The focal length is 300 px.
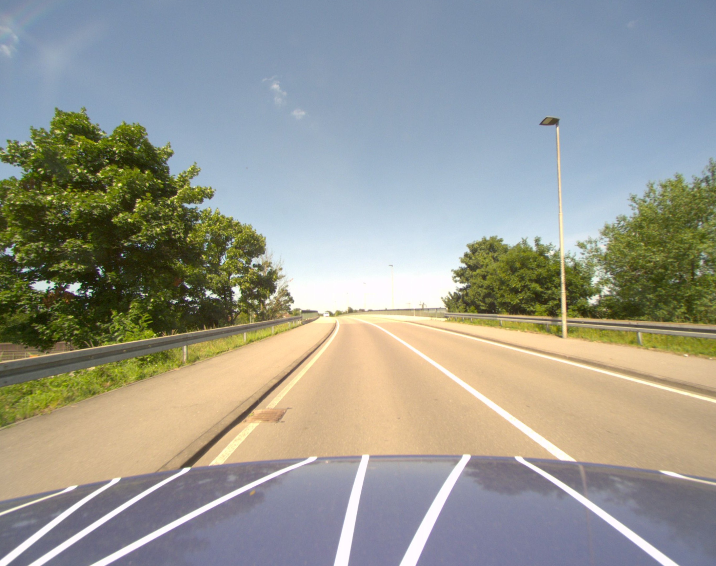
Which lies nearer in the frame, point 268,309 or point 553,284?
point 553,284

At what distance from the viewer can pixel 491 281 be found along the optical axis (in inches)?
807

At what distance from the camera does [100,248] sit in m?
10.4

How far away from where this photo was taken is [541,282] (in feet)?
57.0

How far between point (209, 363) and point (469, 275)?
22469 mm

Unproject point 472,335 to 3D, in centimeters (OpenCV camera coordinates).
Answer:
(546, 250, 1386)

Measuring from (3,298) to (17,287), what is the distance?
0.59 metres

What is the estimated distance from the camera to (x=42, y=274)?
1153 centimetres

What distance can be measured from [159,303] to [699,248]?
17.3 m

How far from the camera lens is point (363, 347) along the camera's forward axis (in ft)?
37.9

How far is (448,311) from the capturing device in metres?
29.0

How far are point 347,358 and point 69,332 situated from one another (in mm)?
9350

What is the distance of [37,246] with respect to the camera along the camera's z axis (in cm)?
1037

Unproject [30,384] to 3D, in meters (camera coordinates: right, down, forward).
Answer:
(-4.40, 1.39, 4.06)

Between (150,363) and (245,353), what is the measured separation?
9.84 ft

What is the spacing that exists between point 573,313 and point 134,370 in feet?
67.5

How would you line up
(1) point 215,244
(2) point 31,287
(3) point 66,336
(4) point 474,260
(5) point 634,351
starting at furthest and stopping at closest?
(4) point 474,260, (1) point 215,244, (2) point 31,287, (3) point 66,336, (5) point 634,351

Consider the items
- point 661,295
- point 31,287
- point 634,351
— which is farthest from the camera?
point 31,287

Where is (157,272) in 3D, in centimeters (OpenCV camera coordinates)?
(-869, -43, 1331)

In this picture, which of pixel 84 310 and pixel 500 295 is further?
pixel 500 295

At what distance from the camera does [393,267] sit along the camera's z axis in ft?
161

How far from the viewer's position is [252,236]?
20.6 meters

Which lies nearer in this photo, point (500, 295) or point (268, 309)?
point (500, 295)
